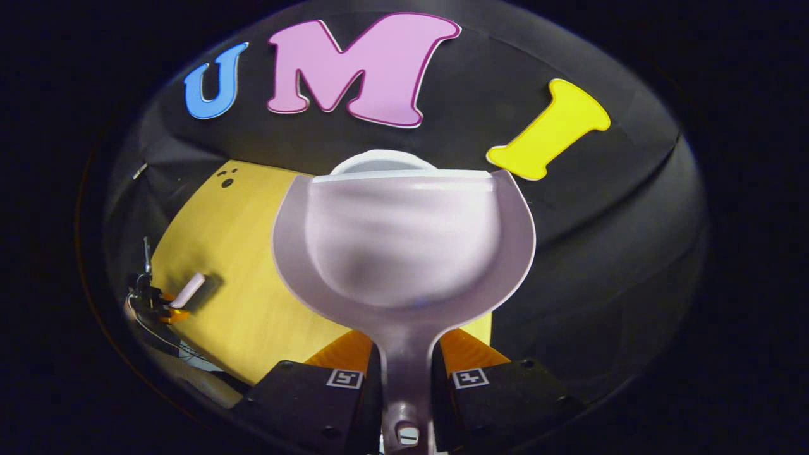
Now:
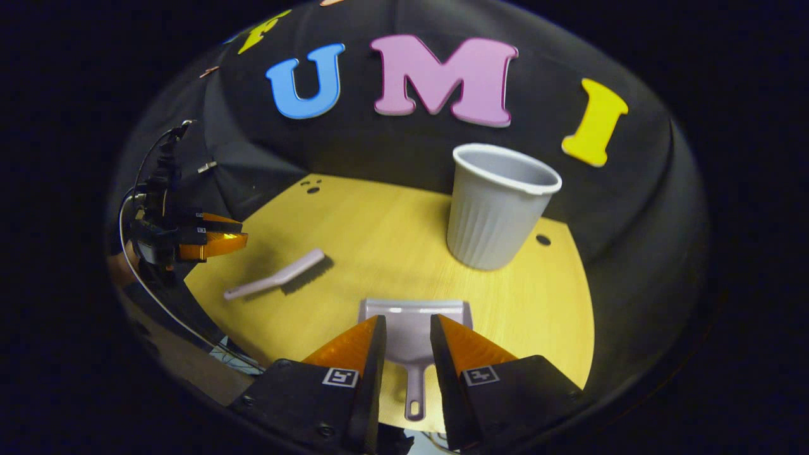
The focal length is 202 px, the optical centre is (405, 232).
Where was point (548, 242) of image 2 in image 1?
hidden
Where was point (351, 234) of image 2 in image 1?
[251, 245]
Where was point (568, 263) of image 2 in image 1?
hidden
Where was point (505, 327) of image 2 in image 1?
hidden
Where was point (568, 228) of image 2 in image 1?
hidden
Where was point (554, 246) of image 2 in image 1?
hidden
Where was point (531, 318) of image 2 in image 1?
hidden
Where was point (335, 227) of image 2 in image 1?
[239, 236]
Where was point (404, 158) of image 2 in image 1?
[307, 152]
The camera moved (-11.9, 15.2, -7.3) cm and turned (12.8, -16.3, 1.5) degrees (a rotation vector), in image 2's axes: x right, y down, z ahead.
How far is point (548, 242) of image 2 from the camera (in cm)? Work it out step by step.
Match in image 1: hidden, so can't triangulate
Depth by eye: about 54.3 cm
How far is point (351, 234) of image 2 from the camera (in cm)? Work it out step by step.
Match in image 1: (251, 245)
Lens distortion: too large to triangulate
Depth by eye: about 59.0 cm
